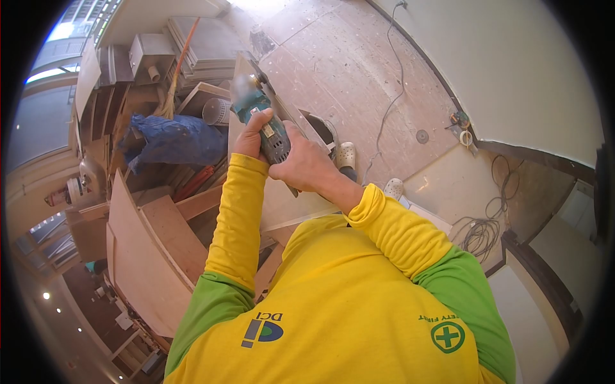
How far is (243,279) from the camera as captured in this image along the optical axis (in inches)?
12.71

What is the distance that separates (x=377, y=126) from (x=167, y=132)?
113.9 centimetres

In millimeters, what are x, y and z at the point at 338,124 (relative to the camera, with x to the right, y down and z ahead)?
(185, -435, 1184)

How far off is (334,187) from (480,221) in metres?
1.50

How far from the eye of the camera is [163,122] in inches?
26.06

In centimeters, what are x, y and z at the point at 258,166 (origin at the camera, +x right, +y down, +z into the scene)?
(-8.5, -4.5, 32.6)

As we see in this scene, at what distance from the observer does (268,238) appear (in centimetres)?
152.7

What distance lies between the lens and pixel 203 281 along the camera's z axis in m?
0.29

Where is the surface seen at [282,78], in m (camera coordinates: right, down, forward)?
(-0.175, -0.772, 1.161)

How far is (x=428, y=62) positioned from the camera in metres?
0.90

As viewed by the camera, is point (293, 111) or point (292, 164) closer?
point (292, 164)

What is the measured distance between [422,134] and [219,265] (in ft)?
4.03

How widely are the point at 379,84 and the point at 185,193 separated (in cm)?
173.7

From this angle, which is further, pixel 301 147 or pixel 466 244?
pixel 466 244

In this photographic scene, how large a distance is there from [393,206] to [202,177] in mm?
1501

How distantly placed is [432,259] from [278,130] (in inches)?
12.74

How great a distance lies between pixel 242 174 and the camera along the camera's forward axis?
0.31 m

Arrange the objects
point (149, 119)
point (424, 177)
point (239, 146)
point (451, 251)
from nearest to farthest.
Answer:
point (451, 251) → point (239, 146) → point (149, 119) → point (424, 177)

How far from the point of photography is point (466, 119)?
874 mm

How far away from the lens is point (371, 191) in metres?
0.28

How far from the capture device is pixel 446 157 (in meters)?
1.06

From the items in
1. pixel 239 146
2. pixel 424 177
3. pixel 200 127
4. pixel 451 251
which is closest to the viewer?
pixel 451 251
